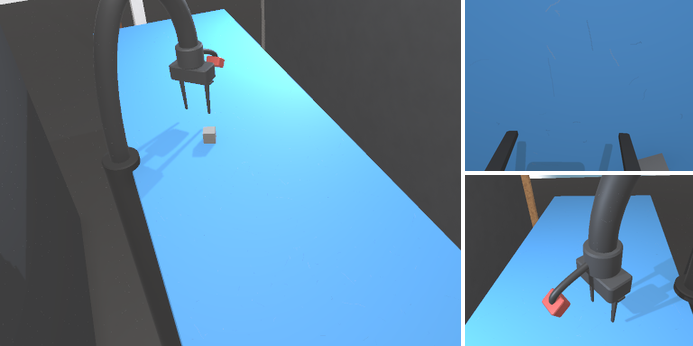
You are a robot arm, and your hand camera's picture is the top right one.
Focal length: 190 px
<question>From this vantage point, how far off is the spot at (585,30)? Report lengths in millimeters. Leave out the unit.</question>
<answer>110</answer>
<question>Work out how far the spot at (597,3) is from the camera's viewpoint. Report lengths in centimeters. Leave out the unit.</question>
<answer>10.3</answer>
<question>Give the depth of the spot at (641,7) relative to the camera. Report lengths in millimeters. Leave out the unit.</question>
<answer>103</answer>
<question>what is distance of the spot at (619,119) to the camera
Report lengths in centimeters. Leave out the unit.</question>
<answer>14.8</answer>
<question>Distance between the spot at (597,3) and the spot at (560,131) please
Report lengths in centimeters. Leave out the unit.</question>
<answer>9.9</answer>
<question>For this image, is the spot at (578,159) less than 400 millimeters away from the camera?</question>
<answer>yes</answer>
